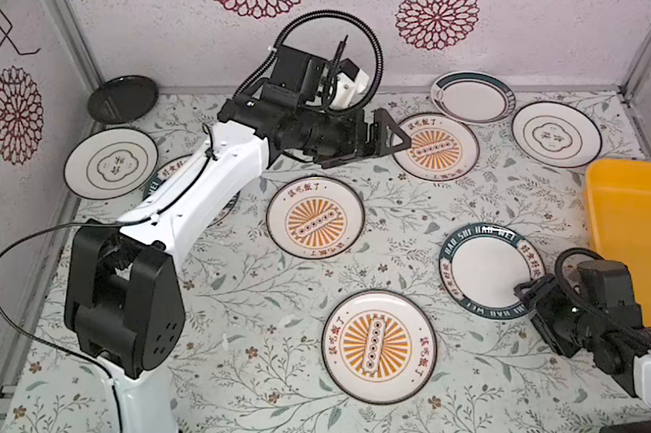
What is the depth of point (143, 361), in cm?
49.5
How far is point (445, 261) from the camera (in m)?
0.964
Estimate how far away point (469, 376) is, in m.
0.855
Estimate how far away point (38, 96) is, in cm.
105.2
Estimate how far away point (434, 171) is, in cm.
110.1
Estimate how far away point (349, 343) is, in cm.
88.2
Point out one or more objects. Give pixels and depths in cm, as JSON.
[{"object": "small black dish", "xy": [124, 99], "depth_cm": 121.6}]
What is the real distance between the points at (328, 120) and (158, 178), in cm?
48.1
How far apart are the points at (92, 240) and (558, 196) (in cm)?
85.3
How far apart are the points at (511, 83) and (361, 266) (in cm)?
58.7
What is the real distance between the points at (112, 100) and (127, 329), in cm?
90.5
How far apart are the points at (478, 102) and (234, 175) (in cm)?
76.3
